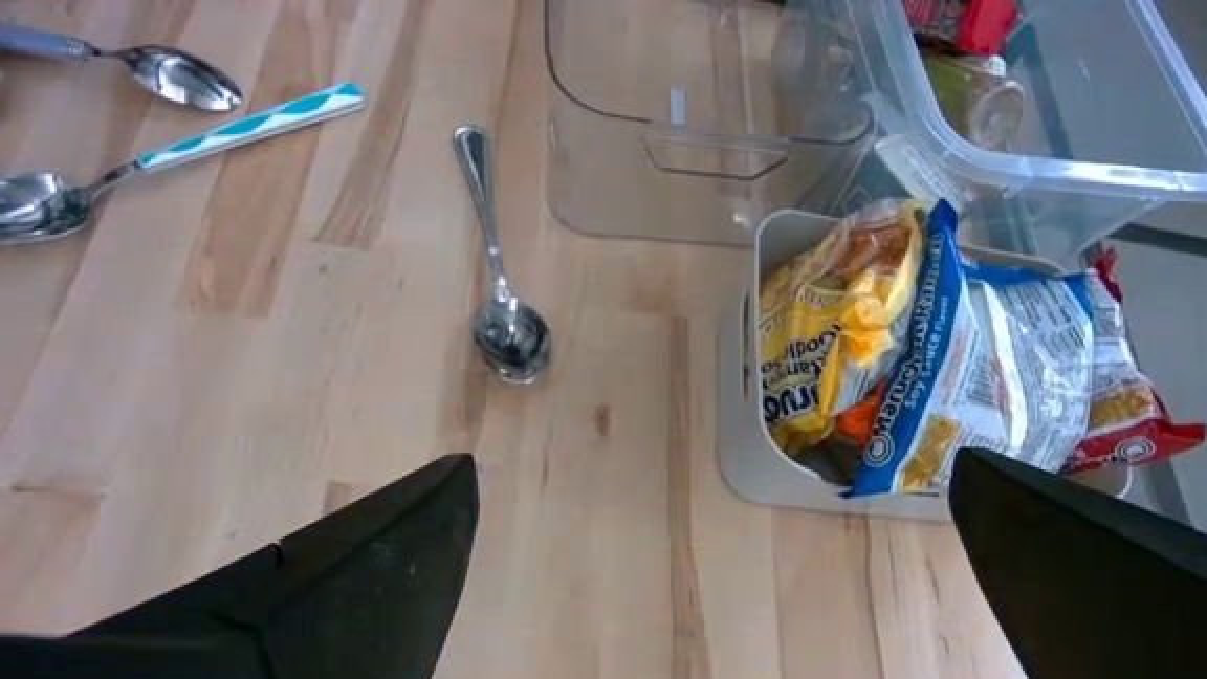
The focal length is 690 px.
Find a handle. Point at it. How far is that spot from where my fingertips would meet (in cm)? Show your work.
Where the fingertips would meet: pixel (732, 490), depth ≈ 10.9 cm
Handle: pixel (338, 101), depth ≈ 39.4 cm
Ahead = object depth - fingertip depth = 39.4 - 10.9 = 28.5 cm
Right of the fingertips ≈ -20.1 cm
Down from the fingertips ≈ -17.6 cm
Straight-line distance = √(ahead² + right² + down²) = √(28.5² + (-20.1)² + (-17.6)²) = 39.1 cm
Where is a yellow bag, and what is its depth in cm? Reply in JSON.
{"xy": [835, 296], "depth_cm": 30.9}
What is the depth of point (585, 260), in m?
0.40
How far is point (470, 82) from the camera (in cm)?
43.5
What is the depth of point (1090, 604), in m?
0.08
